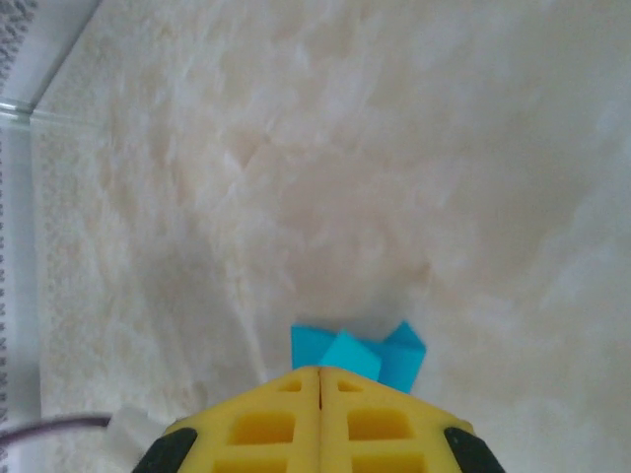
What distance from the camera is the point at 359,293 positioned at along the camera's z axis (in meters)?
0.20

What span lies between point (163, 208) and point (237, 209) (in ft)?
0.36

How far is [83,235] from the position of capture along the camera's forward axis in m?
0.49

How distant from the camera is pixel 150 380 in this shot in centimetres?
35.8

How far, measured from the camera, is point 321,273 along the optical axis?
0.21 metres

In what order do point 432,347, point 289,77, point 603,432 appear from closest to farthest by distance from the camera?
point 603,432 → point 432,347 → point 289,77

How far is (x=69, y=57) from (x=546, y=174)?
2.020 ft

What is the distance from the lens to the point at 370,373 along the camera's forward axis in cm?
16.7

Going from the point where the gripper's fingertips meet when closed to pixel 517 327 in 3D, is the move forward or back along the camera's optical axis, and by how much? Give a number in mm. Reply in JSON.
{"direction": "forward", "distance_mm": 52}

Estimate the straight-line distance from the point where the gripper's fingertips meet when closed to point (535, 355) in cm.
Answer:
9.3

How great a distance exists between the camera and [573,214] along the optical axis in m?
0.13

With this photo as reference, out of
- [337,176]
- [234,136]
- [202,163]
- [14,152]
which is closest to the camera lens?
[337,176]

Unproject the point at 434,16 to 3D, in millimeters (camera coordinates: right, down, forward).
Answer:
(51, -97, 167)

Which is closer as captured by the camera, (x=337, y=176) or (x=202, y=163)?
(x=337, y=176)

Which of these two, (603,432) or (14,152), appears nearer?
(603,432)

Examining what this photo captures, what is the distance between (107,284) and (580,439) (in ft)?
1.44

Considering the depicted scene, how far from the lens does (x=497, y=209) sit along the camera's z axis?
15.0 cm

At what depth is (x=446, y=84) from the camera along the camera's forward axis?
0.16m

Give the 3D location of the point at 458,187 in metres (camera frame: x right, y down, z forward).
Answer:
(0.059, -0.022, 0.160)

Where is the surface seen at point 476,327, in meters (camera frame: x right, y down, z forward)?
(0.065, 0.035, 0.155)

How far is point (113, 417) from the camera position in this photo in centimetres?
20.3

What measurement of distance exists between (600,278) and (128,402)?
1.369 ft

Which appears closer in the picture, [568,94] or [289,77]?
[568,94]

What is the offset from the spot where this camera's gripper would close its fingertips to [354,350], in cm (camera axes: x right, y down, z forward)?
(1.6, 1.1, 7.2)

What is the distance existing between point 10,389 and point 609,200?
2.855ft

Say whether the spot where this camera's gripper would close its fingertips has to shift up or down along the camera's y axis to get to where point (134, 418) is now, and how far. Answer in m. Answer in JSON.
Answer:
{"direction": "down", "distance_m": 0.058}

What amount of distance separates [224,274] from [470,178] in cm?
18.1
